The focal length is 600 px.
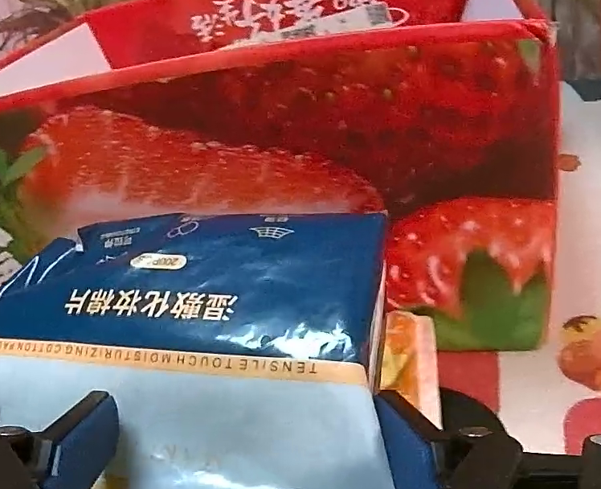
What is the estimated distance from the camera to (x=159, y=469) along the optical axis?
5.27 inches

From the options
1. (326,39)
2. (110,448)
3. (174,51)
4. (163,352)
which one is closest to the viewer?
(110,448)

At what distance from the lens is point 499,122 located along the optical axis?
7.42 inches

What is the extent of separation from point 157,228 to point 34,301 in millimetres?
46

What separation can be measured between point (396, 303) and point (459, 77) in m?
0.095

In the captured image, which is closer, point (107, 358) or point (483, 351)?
point (107, 358)

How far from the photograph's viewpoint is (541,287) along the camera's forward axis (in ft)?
0.725

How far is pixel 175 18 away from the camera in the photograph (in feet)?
1.428

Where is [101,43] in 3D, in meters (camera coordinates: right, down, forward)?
(-0.161, -0.167, 0.457)

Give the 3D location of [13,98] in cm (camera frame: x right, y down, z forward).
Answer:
(-11.5, -6.0, 22.0)

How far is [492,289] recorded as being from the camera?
0.226 metres

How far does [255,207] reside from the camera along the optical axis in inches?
8.92

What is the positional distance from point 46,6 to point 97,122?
2.142ft

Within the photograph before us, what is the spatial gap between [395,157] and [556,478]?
13.9cm

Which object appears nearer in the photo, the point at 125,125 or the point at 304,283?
the point at 304,283

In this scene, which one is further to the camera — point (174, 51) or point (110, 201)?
point (174, 51)

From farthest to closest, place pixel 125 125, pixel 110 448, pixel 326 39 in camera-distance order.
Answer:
pixel 125 125
pixel 326 39
pixel 110 448

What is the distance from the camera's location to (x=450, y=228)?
0.706 ft

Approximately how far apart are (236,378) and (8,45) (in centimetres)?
83.1

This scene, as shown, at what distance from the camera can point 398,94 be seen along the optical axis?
191 millimetres

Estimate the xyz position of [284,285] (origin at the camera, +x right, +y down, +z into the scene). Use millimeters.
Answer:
(-4, 11, 157)

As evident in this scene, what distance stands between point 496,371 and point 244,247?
0.413 feet

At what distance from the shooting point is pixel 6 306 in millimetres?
170
